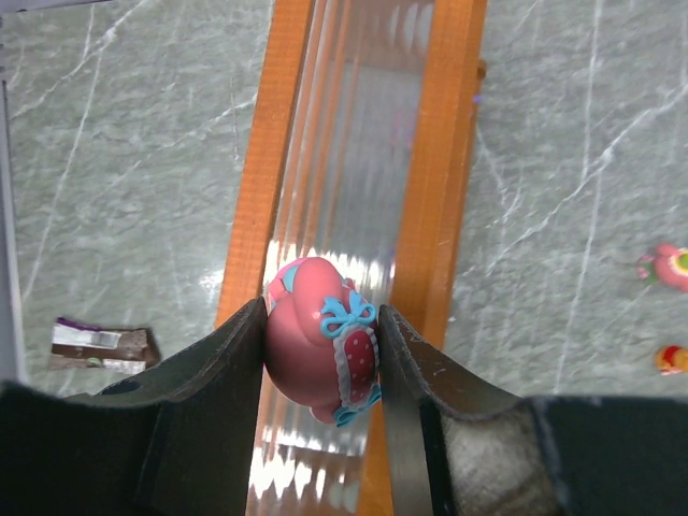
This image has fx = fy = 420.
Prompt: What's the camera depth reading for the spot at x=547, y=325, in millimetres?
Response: 503

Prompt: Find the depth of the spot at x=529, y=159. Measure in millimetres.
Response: 518

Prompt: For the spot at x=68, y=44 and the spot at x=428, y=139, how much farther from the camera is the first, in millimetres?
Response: 307

